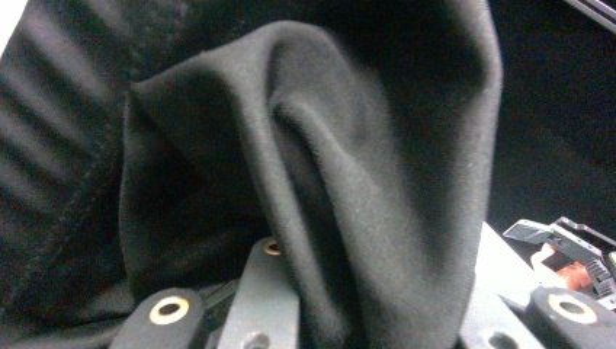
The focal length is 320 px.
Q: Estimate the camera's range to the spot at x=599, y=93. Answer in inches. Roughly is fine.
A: 34 in
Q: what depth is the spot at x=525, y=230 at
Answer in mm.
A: 322 mm
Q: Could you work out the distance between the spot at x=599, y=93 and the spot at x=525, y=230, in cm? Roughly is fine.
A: 83 cm
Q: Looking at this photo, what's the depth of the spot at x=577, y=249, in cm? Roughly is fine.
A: 31 cm
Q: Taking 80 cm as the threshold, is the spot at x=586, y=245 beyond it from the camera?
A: no
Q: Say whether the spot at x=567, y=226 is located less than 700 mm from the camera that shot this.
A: yes
